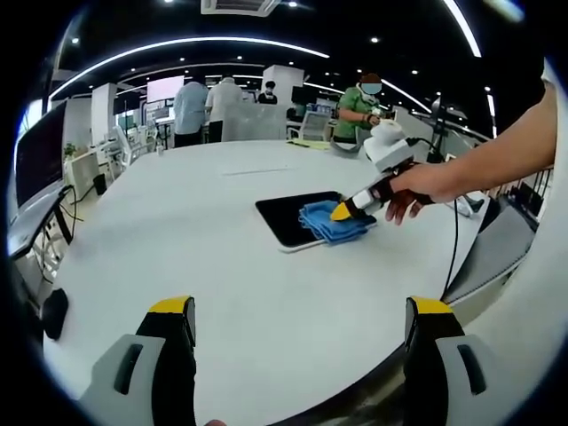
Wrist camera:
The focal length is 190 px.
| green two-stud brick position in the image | No green two-stud brick visible. |
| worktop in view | Yes. |
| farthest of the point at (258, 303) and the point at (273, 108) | The point at (273, 108). |
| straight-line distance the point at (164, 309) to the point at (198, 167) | 642 millimeters. |
